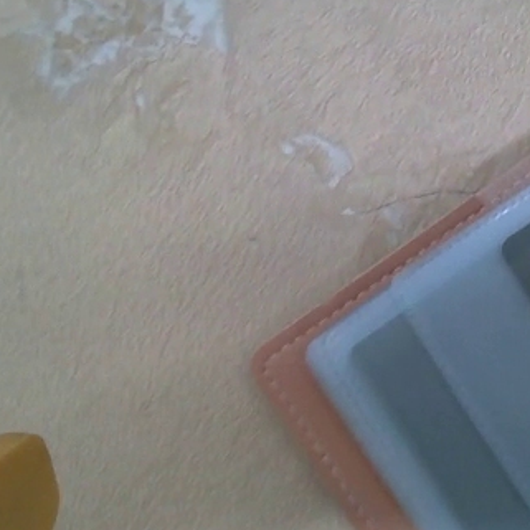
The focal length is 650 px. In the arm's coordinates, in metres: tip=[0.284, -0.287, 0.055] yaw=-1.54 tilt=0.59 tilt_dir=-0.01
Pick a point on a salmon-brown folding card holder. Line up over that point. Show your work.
Salmon-brown folding card holder: at (502, 397)
Going straight down, the gripper lands at: (363, 421)
Offset right in the image ≈ 0.026 m
Offset up in the image ≈ 0.004 m
Image right, in the arm's axes = (cos(yaw), sin(yaw)) = (cos(-1.54), sin(-1.54)) = (0.031, -1.000)
Image up, in the arm's axes = (-sin(yaw), cos(yaw)) = (1.000, 0.031)
Move = offset right × image right + offset up × image up = 0.026 × (0.031, -1.000) + 0.004 × (1.000, 0.031) = (0.005, -0.026) m
Goal = tip + move = (0.284, -0.287) + (0.005, -0.026) = (0.289, -0.313) m
Length of the move = √(0.005² + (-0.026)²) = 0.026 m
Lined up before moving (within 0.02 m)? 0.026 ≥ 0.02, so no
